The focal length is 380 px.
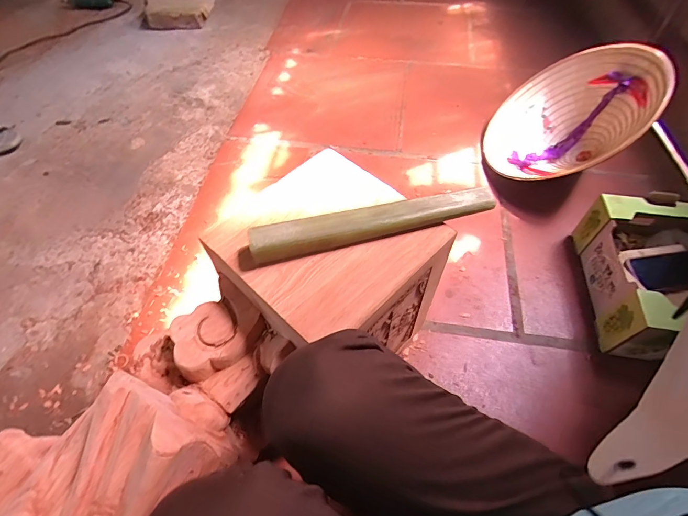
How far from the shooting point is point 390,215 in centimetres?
49.1

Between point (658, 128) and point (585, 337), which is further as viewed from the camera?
point (658, 128)

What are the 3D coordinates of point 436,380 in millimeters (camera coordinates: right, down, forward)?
(173, 229, 703)

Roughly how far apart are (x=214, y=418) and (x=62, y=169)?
101.5 cm

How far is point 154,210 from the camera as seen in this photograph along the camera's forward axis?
3.261 feet

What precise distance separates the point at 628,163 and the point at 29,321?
1.621 meters

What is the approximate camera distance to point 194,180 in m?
1.061

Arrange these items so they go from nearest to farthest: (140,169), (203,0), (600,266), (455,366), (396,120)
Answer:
(455,366), (600,266), (140,169), (396,120), (203,0)

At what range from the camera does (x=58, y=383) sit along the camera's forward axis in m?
0.713

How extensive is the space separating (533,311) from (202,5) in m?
1.860

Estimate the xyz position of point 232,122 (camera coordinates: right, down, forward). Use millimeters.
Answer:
(-365, -446, 1237)

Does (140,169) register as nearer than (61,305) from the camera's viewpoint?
No

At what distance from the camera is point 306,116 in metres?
1.249

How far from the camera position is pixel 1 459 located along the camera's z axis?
44.1cm

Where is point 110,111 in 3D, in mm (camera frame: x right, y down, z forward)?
(-800, -503, 1291)

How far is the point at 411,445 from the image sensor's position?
11.82 inches

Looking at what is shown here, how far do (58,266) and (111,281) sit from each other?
142 millimetres

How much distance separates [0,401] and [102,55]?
4.756 feet

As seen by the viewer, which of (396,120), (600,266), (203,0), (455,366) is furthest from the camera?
(203,0)

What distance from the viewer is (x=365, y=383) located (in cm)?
30.3

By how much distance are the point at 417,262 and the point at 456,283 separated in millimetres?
398

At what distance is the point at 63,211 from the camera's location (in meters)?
0.981

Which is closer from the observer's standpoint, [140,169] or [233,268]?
[233,268]
